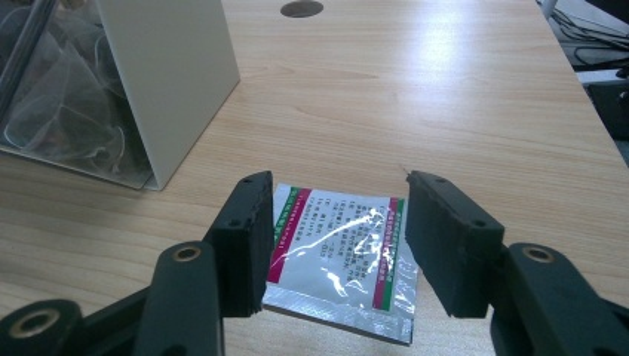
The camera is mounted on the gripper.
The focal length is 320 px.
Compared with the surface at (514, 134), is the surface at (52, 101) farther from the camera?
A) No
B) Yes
A) No
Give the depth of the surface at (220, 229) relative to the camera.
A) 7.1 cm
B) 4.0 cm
A) 7.1 cm
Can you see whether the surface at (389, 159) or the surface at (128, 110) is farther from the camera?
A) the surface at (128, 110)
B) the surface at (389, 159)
B) the surface at (389, 159)
